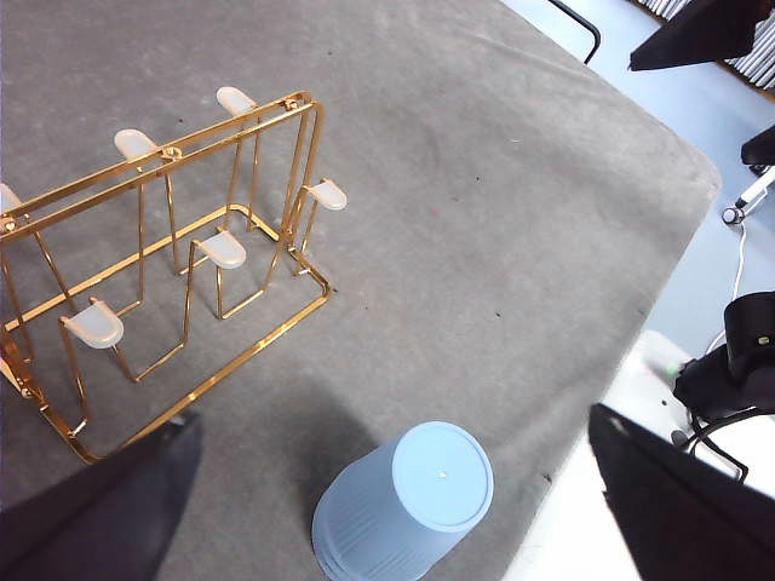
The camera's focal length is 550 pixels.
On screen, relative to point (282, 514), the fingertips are higher.
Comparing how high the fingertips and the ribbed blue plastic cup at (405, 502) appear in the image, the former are higher.
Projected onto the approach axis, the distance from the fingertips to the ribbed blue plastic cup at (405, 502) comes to 0.127 meters.
